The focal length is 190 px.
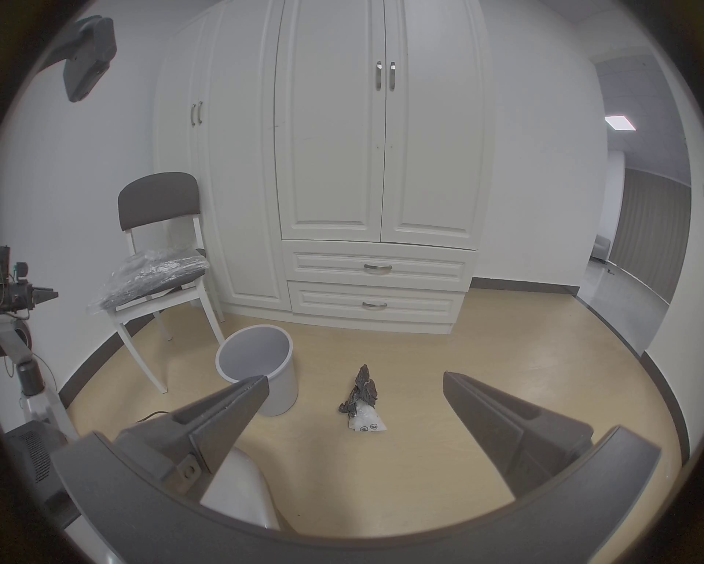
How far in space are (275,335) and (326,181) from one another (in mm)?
557

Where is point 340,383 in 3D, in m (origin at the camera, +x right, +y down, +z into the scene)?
(-0.043, 0.377, 0.658)

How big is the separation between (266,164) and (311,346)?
778mm

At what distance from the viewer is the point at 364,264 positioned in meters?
0.746

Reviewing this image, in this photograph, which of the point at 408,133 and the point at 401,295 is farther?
the point at 401,295

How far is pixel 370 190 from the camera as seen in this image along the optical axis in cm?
62.8

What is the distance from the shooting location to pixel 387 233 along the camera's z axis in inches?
27.19

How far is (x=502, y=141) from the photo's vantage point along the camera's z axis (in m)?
0.860

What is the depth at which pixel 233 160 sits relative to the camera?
608 mm

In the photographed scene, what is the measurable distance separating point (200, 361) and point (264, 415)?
17.04 inches

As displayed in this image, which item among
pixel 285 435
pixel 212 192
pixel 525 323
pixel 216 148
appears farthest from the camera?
pixel 525 323

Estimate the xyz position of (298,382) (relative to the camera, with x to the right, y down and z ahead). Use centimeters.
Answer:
(-20.3, 37.7, 65.7)

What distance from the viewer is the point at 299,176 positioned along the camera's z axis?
62.7cm

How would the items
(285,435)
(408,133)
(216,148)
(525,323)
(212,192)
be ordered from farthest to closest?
(525,323) → (212,192) → (216,148) → (408,133) → (285,435)

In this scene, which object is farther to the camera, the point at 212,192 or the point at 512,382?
the point at 212,192

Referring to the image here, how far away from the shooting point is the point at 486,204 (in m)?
0.584

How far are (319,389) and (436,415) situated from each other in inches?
16.53

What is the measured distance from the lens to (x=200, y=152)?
591mm

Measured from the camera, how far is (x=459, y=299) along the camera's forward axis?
0.776 meters

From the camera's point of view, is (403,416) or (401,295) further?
(401,295)

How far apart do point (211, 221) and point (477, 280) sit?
174.0 cm

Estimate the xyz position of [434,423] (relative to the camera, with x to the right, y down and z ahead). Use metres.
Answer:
(0.270, 0.460, 0.503)

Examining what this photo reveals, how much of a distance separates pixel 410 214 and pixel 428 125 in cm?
32.1
